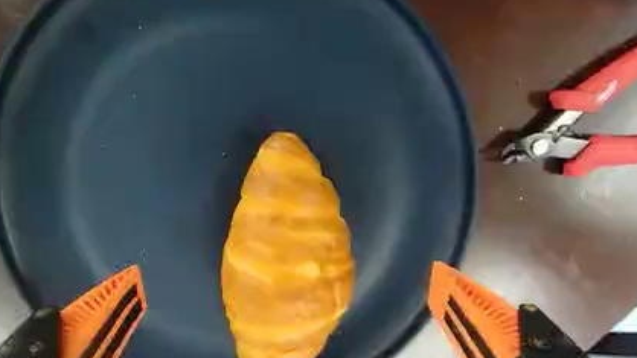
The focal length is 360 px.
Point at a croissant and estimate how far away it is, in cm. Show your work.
Position in the image: (287, 264)
Edges: (221, 266), (354, 266)
Size in pixels = 354 - 221 = 133 px
Actual size ≈ 6.5 cm
Depth = focal length · actual size / size in pixels = 360 · 6.5 / 133 = 17.6 cm
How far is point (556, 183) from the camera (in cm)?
20.9
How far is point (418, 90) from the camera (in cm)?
18.8
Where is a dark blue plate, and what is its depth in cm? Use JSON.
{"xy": [121, 113], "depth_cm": 19.8}
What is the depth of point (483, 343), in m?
0.131
